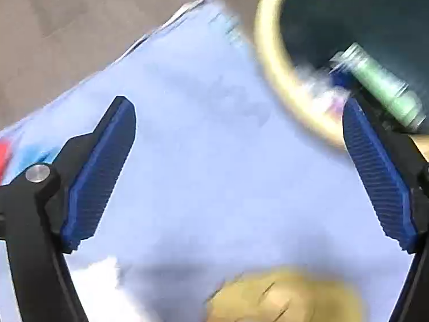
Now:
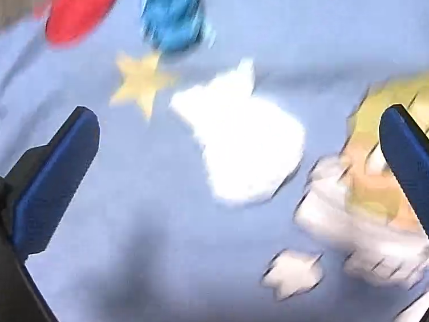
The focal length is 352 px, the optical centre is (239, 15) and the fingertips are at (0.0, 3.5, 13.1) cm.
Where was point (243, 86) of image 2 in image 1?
[109, 279]
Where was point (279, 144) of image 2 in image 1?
out of view
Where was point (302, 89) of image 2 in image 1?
[160, 279]
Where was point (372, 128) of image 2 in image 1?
[227, 314]
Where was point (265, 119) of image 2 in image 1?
[129, 306]
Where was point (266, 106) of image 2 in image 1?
[130, 296]
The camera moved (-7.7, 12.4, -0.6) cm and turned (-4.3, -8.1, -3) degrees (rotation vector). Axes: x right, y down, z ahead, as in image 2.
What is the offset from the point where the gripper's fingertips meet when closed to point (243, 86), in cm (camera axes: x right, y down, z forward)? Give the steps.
In image 1: (109, 279)
Lens distortion: too large to triangulate
Depth by eye ≈ 21.8 cm
Right of the camera = (x − centre x) × depth / focal length = (243 − 239) × 21.8 / 352 = 0.2 cm
Down from the camera = (y − centre y) × depth / focal length = (86 − 15) × 21.8 / 352 = 4.4 cm
From the fingertips = (right, down, depth) − fingertips = (0.2, 4.4, 21.8) − (0.0, 3.5, 13.1) = (0.2, 0.9, 8.7) cm
If I closed now, would that point be between the fingertips? no
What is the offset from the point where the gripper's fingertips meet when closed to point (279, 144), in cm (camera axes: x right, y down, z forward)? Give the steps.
In image 1: out of view, so can't triangulate
Depth by eye ≈ 19.8 cm
Right of the camera ≈ 2.4 cm
Down from the camera ≈ 7.6 cm
From the fingertips = (right, down, depth) − fingertips = (2.4, 7.6, 19.8) − (0.0, 3.5, 13.1) = (2.4, 4.1, 6.7) cm
If I closed now, would that point be between the fingertips? no
